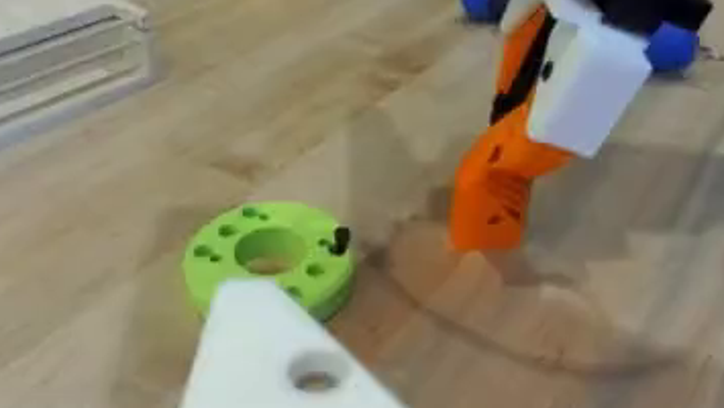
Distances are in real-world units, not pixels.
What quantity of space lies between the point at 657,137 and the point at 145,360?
37.2 cm

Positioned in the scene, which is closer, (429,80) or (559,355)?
(559,355)

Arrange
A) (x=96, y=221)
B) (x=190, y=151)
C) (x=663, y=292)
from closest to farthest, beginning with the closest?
(x=663, y=292) < (x=96, y=221) < (x=190, y=151)

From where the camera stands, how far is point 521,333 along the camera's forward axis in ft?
1.233

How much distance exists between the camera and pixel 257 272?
40.2 cm

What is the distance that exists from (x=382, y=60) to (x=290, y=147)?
142 mm

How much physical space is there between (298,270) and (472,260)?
0.101m

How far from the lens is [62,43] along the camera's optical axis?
0.526 m

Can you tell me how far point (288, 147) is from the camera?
50.3 centimetres

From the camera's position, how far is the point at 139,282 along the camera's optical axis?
0.402m

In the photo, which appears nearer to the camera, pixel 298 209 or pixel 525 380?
pixel 525 380

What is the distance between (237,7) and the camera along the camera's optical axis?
677mm

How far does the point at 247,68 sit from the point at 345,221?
202 mm

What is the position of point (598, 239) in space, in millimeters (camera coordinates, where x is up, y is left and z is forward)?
(-21, -141, 433)

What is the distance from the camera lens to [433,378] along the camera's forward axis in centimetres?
35.4

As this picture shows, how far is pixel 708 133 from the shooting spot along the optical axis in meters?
0.526

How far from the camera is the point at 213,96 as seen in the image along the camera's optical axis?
55.1 centimetres

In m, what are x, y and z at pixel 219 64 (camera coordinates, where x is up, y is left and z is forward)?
(0.110, 0.111, 0.590)

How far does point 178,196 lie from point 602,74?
10.40 inches

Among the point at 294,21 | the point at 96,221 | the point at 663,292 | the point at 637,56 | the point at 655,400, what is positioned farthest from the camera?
the point at 294,21

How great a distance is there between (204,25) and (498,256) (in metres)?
0.359

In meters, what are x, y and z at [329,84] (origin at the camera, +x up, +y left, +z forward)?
(0.091, 0.024, 0.570)

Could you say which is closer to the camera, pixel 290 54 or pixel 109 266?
pixel 109 266
